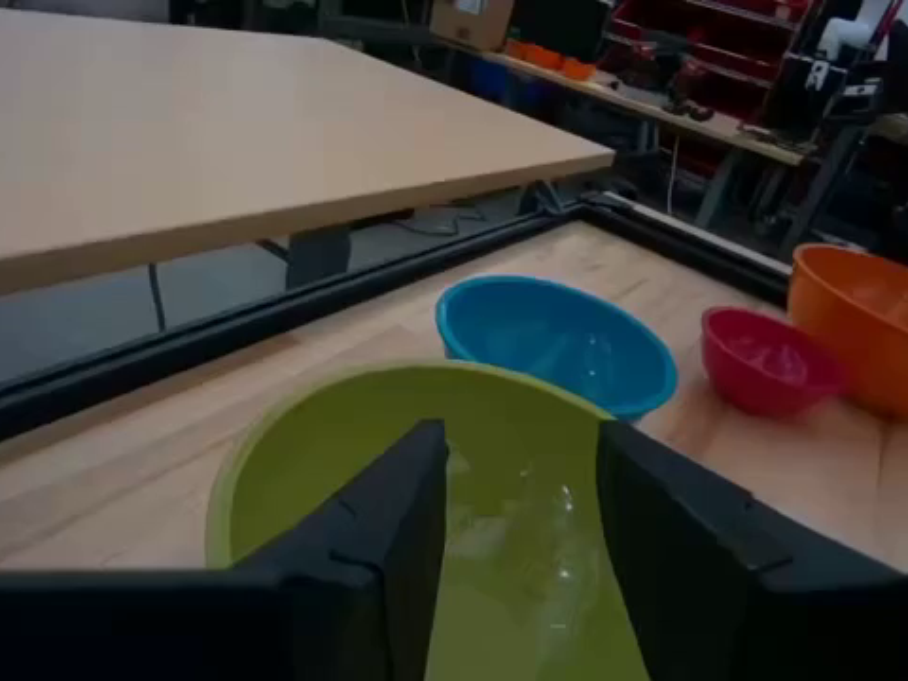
Query: Compute the norm of the vector from the blue bowl near [526, 324] to the red bowl near [780, 356]. Round it.
Result: 9 in
Query: Of the two, the red bowl near [780, 356] and the blue bowl near [526, 324], which is closest to the camera?
Result: the blue bowl
Query: Does the red bowl near [780, 356] surpass 2.1 in in width? Return a boolean.
Result: true
